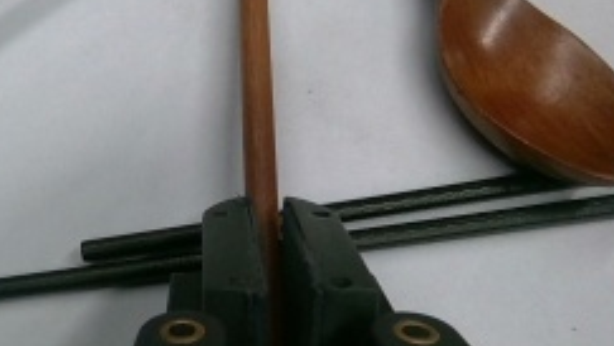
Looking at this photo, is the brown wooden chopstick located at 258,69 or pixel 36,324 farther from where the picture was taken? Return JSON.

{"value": "brown wooden chopstick located at 258,69"}

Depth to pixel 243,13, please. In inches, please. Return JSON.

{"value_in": 5.8}

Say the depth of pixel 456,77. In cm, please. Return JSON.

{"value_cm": 14.3}

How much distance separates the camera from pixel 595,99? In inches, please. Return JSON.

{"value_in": 5.8}

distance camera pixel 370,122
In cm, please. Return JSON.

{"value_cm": 14.6}

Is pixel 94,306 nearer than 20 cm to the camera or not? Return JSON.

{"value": true}

